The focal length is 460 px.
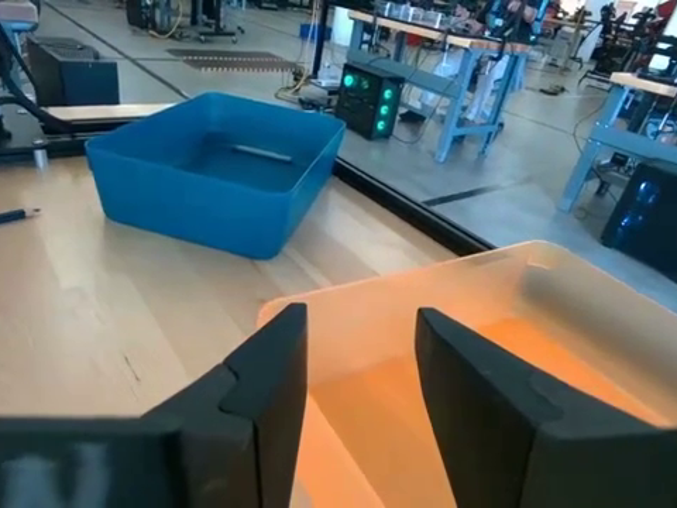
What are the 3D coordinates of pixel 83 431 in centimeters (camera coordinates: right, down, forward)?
(-2.0, 1.4, 3.4)

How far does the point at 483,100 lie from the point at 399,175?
3.656ft

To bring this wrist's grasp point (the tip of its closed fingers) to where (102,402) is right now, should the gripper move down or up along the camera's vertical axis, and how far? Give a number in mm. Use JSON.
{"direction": "down", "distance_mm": 66}

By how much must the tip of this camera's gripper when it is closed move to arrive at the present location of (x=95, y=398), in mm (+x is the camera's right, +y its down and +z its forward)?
(-144, 64, 142)

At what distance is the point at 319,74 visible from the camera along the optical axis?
4.357 meters

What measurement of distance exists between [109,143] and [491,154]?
3.647m

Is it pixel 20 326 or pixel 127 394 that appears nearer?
pixel 127 394

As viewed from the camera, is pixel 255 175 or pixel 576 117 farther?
pixel 576 117

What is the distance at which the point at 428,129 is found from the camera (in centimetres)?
373.6

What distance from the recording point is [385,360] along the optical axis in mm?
320

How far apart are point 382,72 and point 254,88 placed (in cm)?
130.0

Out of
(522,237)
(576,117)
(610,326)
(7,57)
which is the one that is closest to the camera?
(610,326)

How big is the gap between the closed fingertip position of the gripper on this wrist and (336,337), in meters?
0.177

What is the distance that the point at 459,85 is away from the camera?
3.174 metres

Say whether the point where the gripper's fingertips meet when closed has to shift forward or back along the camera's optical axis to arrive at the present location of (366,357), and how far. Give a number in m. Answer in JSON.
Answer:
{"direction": "forward", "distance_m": 0.198}

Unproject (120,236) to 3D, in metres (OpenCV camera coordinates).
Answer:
(-0.192, -0.016, 0.390)

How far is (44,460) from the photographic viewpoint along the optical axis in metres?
0.033

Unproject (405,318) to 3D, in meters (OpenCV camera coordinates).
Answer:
(0.045, 0.044, 0.314)

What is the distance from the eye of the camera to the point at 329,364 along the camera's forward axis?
29.1cm

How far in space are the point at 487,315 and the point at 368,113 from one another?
3265mm

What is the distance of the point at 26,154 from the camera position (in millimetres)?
469

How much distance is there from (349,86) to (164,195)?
3.373 meters

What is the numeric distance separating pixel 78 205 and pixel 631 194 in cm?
282.3

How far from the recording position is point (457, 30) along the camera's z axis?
310.6cm

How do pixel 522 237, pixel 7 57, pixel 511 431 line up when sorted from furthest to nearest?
1. pixel 522 237
2. pixel 7 57
3. pixel 511 431

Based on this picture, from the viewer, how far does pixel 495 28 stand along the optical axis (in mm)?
3218

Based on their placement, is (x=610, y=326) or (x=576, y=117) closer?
(x=610, y=326)
